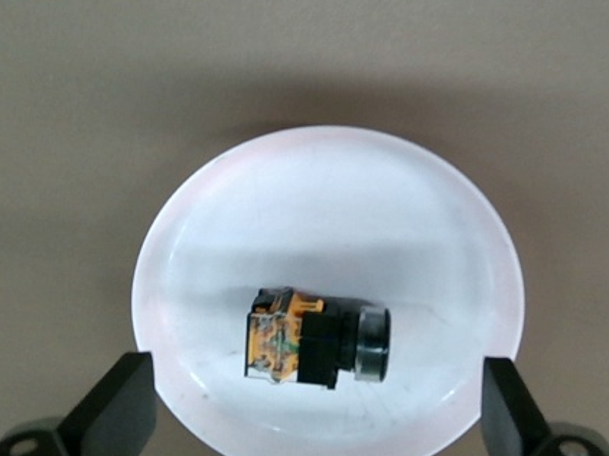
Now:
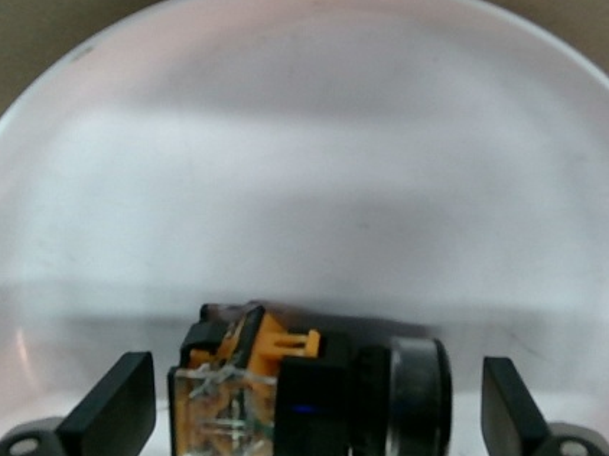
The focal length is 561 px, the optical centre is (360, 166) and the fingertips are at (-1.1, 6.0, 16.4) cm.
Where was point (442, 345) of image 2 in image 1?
[387, 310]
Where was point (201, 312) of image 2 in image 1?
[259, 292]
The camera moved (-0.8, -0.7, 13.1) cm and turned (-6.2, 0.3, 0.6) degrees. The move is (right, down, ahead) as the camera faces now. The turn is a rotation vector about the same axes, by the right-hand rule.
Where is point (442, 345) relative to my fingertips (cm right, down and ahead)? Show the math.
Match in image 1: (387, 310)
Lens distortion: small
Without the rotation = (387, 310) rotated by (6.2, -0.3, -0.6) degrees = (385, 247)
Parallax in y = 247 - 345 = -98 px
Pixels from centre = 247 - 166 = 81 px
Depth = (focal length * move down - pixels from centre * move ahead) / parallax = (561 * (-0.7) - 81 * 13.1) / (-98) = (-392.7 - 1061.1) / (-98) = -1453.8 / (-98) = 14.8 cm
Right of the camera = (x - centre x) * depth / focal length = (442 - 360) * 14.8 / 561 = 2.2 cm
Down from the camera = (y - centre y) * depth / focal length = (345 - 166) * 14.8 / 561 = 4.7 cm
From the fingertips = (right, down, depth) - fingertips = (2.2, 4.7, 14.8) - (-1.1, 6.0, 16.4) = (3.3, -1.3, -1.6) cm
Would the fingertips close on that exact spot? maybe
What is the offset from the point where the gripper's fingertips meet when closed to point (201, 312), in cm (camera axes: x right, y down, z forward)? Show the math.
Match in image 1: (259, 292)
Lens distortion: small
Without the rotation = (259, 292) rotated by (6.2, -0.3, -0.6) degrees = (259, 231)
Parallax in y = 231 - 312 = -81 px
Pixels from centre = 231 - 166 = 65 px
Depth = (focal length * move down - pixels from centre * move ahead) / parallax = (561 * (-0.7) - 65 * 13.1) / (-81) = (-392.7 - 851.5) / (-81) = -1244.2 / (-81) = 15.4 cm
Right of the camera = (x - centre x) * depth / focal length = (201 - 360) * 15.4 / 561 = -4.4 cm
Down from the camera = (y - centre y) * depth / focal length = (312 - 166) * 15.4 / 561 = 4.0 cm
From the fingertips = (right, down, depth) - fingertips = (-4.4, 4.0, 15.4) - (-1.1, 6.0, 16.4) = (-3.3, -2.0, -1.0) cm
Would the fingertips close on that exact spot? no
